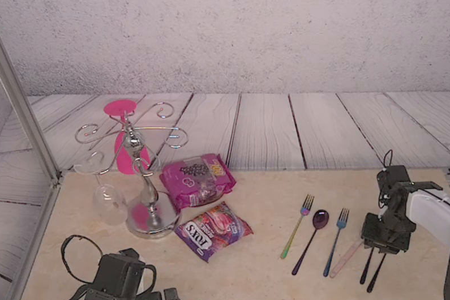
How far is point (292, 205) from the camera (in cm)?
115.4
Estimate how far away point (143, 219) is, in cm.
115.9
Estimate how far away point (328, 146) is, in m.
1.21
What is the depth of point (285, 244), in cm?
107.7
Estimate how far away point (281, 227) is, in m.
1.11
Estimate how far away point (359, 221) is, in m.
1.12
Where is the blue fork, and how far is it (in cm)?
(343, 217), 112.6 cm
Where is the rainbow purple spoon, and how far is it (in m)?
(320, 220), 1.109 m
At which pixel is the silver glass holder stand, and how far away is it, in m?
(151, 214), 1.119 m
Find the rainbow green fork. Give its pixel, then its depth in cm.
(305, 210), 114.5 cm
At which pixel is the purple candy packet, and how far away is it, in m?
(213, 230), 1.075 m
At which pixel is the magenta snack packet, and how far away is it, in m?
(202, 179), 1.133 m
